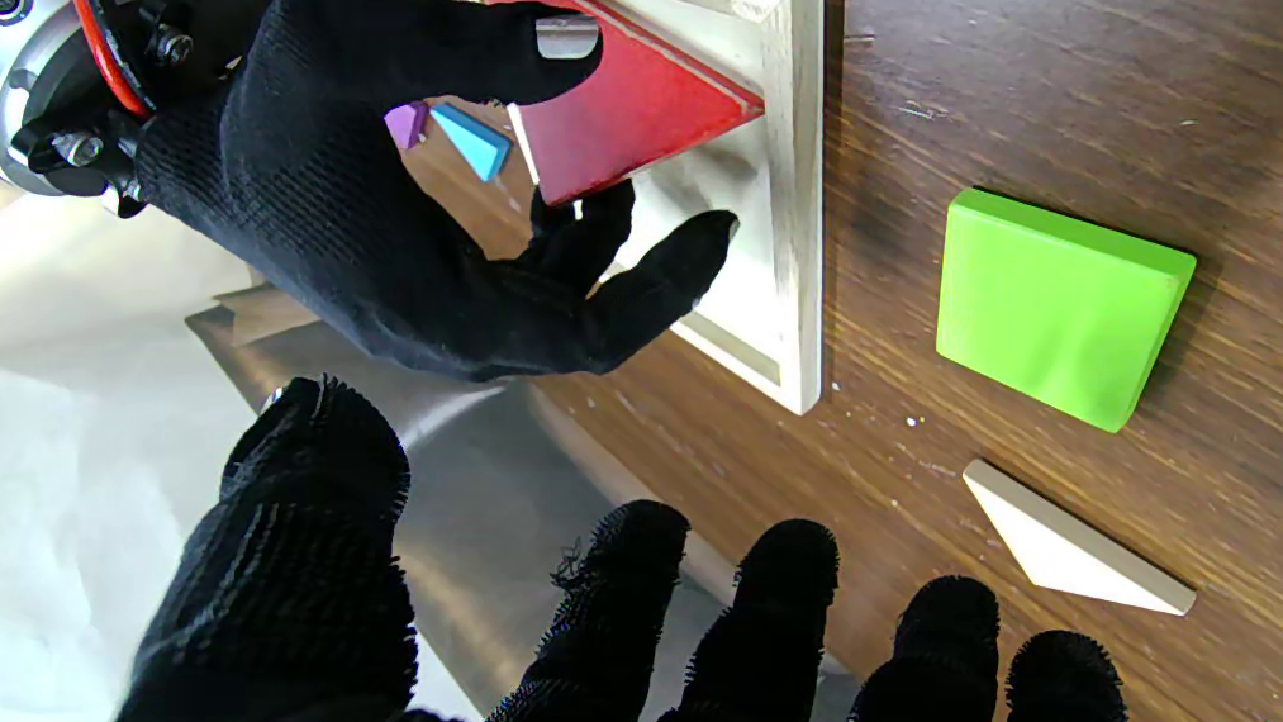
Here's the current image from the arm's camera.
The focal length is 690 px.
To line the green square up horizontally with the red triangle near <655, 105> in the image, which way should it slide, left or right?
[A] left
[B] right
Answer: [A]
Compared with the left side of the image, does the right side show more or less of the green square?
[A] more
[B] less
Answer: [A]
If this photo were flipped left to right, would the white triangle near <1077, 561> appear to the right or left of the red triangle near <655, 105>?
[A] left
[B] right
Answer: [A]
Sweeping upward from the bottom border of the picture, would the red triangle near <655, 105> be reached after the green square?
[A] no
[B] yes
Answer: [B]
